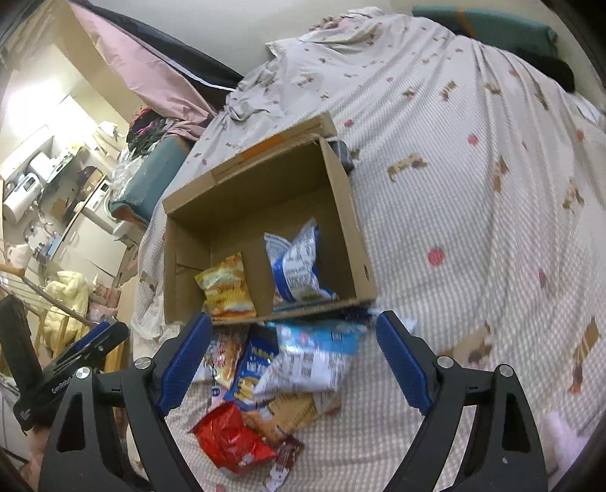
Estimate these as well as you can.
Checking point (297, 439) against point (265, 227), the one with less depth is point (297, 439).
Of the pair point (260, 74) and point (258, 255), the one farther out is point (260, 74).
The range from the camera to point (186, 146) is 849 mm.
